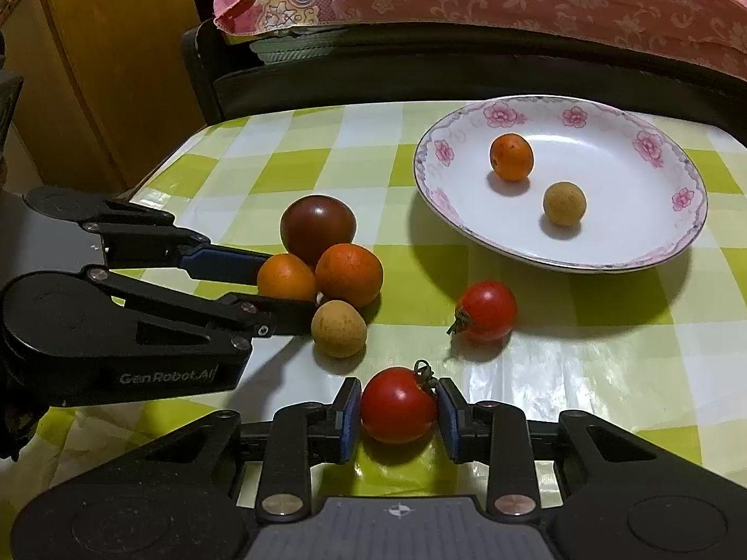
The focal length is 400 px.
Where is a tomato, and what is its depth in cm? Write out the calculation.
Position in the image: (486, 309)
Opposite edges: (476, 340), (497, 281)
Apparent size = √((497 − 476)² + (340 − 281)²) = 63 px
Real size ≈ 2.8 cm
Distance = focal length × real size / apparent size = 400 × 2.8 / 63 = 17.8 cm
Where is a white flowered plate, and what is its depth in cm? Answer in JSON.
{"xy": [647, 203], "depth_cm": 20.8}
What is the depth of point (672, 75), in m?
0.25
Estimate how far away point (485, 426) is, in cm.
9.8
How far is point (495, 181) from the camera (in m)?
0.24
